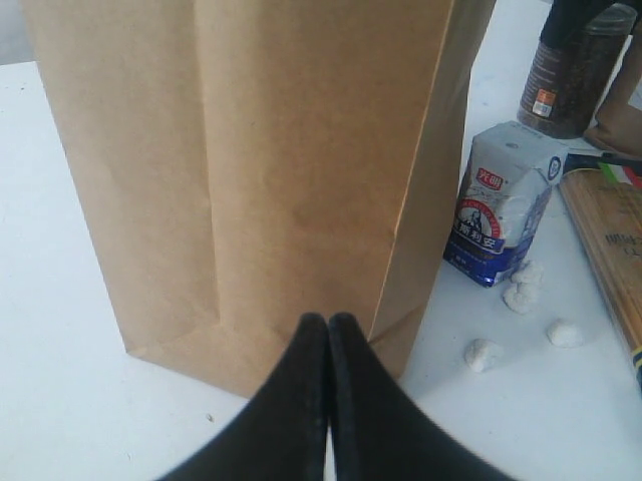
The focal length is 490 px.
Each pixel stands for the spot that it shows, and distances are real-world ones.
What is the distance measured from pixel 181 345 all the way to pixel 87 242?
14.8 centimetres

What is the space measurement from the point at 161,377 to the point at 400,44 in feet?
0.731

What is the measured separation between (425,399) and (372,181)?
0.160m

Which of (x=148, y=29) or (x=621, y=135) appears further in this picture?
(x=621, y=135)

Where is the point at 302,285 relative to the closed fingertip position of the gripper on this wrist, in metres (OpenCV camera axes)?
(-0.009, -0.005, 0.079)

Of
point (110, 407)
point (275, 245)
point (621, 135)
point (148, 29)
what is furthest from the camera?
point (621, 135)

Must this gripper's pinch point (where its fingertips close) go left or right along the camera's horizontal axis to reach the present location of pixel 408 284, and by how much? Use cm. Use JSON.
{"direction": "right", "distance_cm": 3.9}

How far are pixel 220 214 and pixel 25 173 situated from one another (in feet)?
1.045

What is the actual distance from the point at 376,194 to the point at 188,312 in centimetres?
12.2

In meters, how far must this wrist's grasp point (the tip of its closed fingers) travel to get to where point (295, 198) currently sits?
0.068

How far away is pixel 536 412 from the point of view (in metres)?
0.267

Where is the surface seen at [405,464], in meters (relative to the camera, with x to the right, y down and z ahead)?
(0.011, 0.030, 0.062)

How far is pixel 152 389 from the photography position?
0.268 meters

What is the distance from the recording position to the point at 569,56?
0.467m

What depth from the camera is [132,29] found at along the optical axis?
0.152m

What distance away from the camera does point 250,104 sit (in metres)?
0.155

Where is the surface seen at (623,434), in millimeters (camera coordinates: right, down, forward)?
(158, 113, 259)

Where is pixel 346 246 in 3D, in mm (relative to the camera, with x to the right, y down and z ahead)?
(10, 10, 180)

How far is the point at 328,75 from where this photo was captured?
0.144 m

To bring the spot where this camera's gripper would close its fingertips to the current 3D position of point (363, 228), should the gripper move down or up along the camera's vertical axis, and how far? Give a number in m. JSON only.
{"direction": "up", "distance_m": 0.028}

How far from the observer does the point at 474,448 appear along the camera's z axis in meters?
0.250

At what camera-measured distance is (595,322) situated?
31.9cm

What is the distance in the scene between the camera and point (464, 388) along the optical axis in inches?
10.90

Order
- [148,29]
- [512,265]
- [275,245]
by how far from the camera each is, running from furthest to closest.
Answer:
[512,265] > [275,245] > [148,29]

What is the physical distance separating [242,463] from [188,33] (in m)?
0.125

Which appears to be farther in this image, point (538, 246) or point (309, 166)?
point (538, 246)

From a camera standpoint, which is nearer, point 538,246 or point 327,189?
point 327,189
